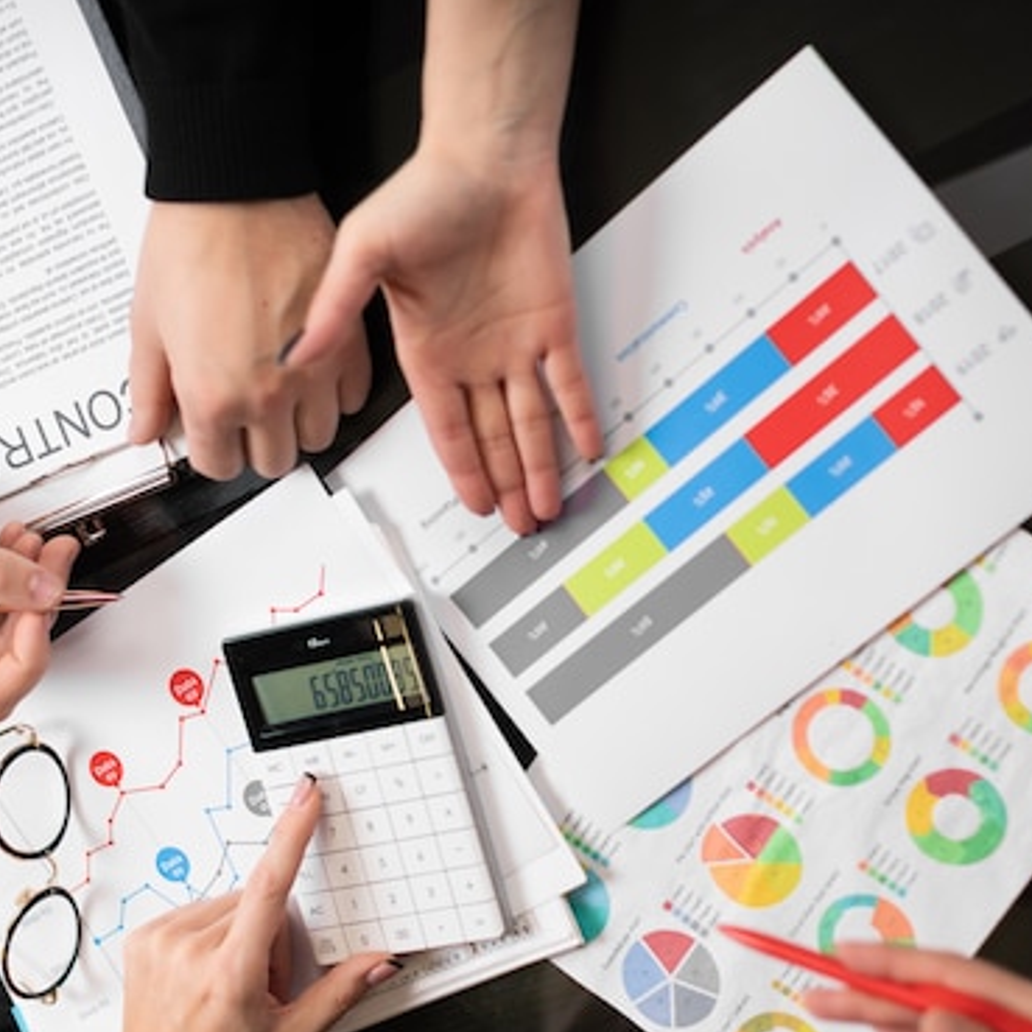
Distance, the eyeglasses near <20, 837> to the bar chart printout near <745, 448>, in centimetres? Approximately 37.2 centimetres
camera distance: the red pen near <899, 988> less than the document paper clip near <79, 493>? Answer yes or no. Yes
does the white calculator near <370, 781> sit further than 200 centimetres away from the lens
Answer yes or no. No
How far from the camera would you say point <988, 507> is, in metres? Approximately 0.744 metres
